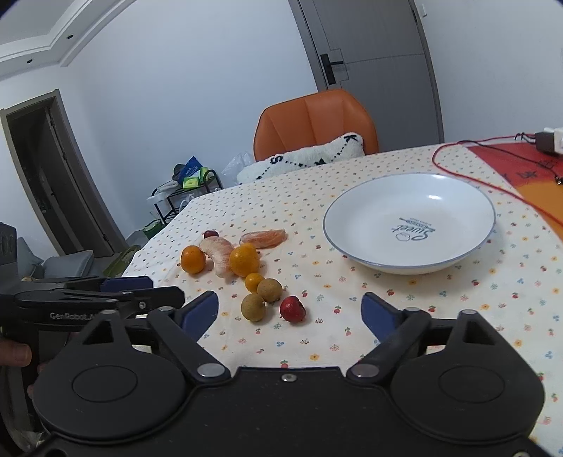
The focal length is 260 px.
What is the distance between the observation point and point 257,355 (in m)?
0.22

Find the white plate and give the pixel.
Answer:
(352, 246)

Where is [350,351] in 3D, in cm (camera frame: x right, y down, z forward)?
(5.2, 10.0, 20.1)

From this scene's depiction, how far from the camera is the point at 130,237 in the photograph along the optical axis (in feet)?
8.87

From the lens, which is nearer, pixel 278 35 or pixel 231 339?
pixel 231 339

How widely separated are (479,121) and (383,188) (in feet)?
4.15

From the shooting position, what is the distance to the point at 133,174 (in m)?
2.32

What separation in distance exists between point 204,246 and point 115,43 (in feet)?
8.60

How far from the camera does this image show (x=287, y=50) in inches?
62.42

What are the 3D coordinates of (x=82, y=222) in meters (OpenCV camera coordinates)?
(-2.543, -0.119, 2.498)

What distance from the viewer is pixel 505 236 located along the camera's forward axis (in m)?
0.24

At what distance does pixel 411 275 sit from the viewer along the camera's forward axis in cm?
25.0

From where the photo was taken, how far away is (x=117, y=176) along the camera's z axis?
235.5cm

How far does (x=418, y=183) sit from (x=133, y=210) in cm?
295.4

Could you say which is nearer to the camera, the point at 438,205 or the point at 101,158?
the point at 438,205

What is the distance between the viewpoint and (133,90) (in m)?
1.83

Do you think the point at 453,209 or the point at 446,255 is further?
the point at 453,209

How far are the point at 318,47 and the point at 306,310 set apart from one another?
1906mm
